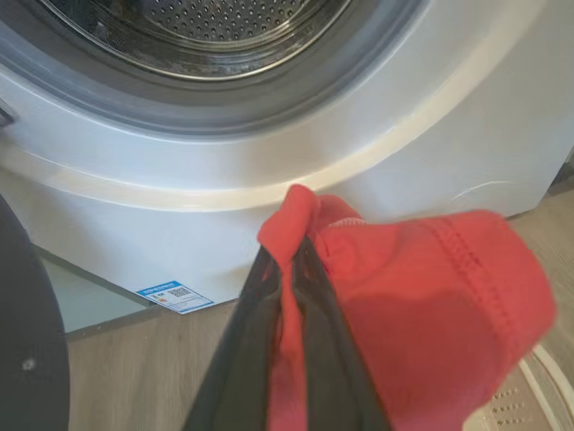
1. Which is the far one, the spot at pixel (142,159) or the spot at pixel (250,244)?
the spot at pixel (250,244)
2. What's the depth of the spot at pixel (491,45) in this frame? (in millimeters)
214 mm
3. If you measured straight from the spot at pixel (142,159) to the spot at pixel (250,244) with a ruler, what would you get? (in millimeters)
167 mm
4. Could you figure out which of the spot at pixel (84,118) and the spot at pixel (64,213) is farther away?
the spot at pixel (64,213)
5. How far away from the viewer does the spot at pixel (355,97) sit? (in millimeters)
251 mm
6. What's the depth to the spot at pixel (536,105)? (in millimeters)
253 mm
